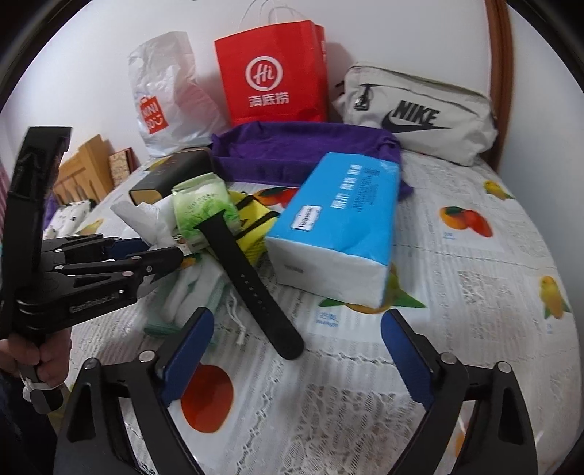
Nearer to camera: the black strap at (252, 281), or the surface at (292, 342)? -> the surface at (292, 342)
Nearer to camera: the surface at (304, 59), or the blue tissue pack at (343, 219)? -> the blue tissue pack at (343, 219)
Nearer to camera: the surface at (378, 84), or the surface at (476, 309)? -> the surface at (476, 309)
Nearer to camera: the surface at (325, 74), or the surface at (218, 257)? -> the surface at (218, 257)
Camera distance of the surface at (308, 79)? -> approximately 0.366 m
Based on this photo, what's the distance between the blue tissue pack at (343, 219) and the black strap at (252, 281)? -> approximately 0.083 m
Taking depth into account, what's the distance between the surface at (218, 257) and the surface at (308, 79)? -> approximately 0.411 m
